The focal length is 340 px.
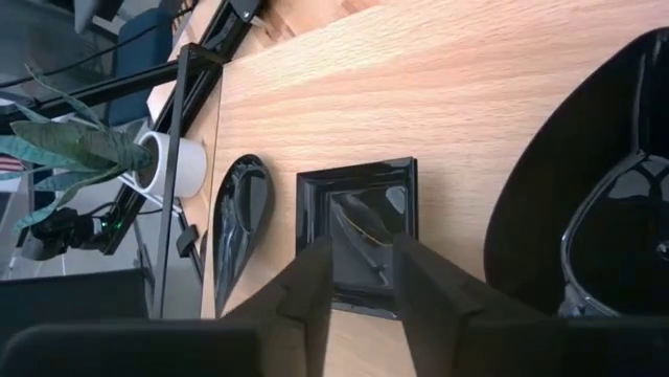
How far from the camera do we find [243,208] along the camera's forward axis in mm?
202

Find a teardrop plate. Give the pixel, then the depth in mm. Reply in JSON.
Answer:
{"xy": [238, 224], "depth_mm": 202}

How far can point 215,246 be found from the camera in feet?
0.687

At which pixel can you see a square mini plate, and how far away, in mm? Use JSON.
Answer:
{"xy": [361, 233], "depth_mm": 148}

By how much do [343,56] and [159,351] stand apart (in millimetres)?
174

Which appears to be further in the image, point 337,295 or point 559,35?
point 337,295

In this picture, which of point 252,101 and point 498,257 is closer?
point 498,257

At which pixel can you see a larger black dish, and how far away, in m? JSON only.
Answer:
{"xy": [596, 199], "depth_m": 0.100}

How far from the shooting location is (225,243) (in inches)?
8.03

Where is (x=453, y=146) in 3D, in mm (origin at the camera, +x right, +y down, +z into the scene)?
(50, -19, 140)

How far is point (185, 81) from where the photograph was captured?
228 millimetres

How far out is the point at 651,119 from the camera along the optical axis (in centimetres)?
9.1

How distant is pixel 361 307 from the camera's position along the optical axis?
14.4 cm

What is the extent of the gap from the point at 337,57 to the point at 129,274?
261.5 centimetres

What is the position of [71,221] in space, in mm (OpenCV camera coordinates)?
(-502, 58, 649)

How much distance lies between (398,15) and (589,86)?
0.097 meters

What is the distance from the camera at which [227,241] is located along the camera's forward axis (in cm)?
20.4

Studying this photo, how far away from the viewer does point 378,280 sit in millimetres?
141

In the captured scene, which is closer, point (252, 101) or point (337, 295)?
point (337, 295)
